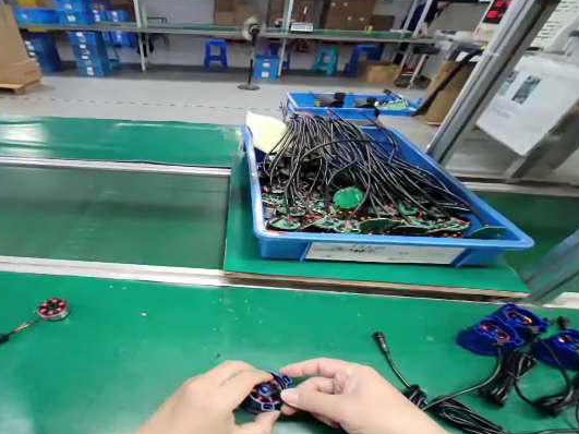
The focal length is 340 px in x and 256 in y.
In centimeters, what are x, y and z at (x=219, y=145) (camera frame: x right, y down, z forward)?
(-22.6, -29.2, 108.5)

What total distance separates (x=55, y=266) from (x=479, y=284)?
64.3cm

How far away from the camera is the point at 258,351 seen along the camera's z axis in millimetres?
403

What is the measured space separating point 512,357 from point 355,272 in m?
0.223

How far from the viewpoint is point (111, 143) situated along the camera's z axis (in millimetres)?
1012

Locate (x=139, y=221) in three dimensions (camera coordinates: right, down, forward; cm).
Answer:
(-29.2, 1.1, 62.4)

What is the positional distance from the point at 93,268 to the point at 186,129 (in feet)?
2.425

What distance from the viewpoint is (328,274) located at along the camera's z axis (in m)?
0.514

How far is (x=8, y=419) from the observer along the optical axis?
0.891 ft

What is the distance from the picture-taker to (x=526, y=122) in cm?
97.5

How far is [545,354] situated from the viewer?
0.490m

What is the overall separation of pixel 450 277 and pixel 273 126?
0.583 m

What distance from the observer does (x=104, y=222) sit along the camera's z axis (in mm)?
608

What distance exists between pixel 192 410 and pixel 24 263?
42.0 centimetres

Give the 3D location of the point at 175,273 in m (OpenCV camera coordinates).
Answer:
(-0.180, 0.118, 0.506)

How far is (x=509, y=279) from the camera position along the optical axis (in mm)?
578

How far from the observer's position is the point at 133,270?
496 millimetres
